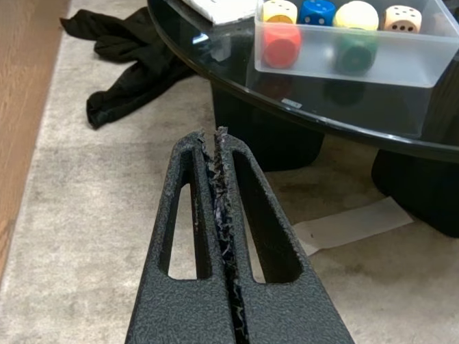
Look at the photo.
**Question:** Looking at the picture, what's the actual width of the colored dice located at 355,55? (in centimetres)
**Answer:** About 5.0 centimeters.

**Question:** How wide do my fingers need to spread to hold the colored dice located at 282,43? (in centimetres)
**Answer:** About 4.9 centimeters.

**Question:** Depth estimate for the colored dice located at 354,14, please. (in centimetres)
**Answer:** About 63.8 centimeters.

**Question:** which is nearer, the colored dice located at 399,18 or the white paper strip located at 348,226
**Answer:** The colored dice.

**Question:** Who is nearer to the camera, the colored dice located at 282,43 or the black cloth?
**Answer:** The colored dice.

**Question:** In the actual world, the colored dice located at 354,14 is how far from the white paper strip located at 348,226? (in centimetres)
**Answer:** About 47.5 centimeters.

